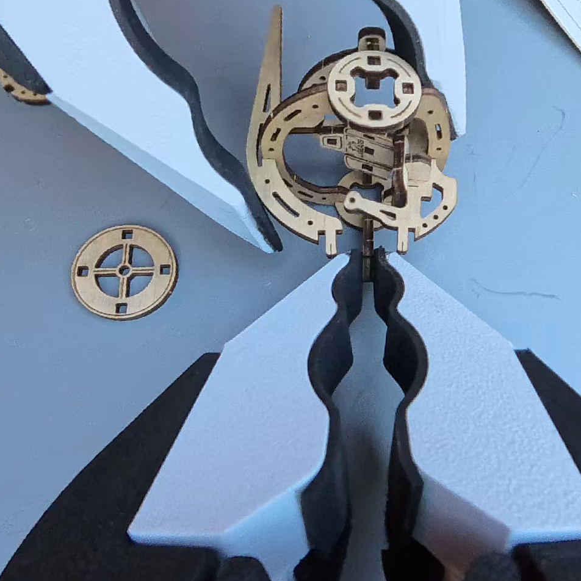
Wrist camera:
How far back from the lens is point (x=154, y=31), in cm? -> around 18.9 centimetres
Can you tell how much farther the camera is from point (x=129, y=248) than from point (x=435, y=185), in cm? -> around 3.0 centimetres
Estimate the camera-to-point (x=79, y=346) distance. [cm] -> around 15.7 centimetres
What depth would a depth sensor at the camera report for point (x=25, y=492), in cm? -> around 14.5 centimetres
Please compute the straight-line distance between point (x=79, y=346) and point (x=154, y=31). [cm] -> around 11.5 centimetres
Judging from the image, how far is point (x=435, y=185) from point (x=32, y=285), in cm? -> around 12.3 centimetres
